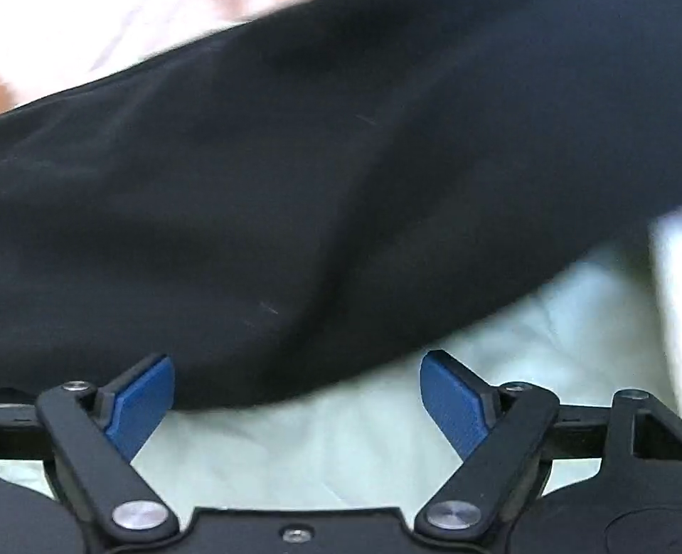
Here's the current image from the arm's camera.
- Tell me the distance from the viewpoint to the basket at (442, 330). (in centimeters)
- No basket visible
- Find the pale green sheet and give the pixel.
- (552, 318)
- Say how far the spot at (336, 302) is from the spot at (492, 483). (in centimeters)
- 13.0cm
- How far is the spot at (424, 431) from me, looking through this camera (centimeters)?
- 17.3cm
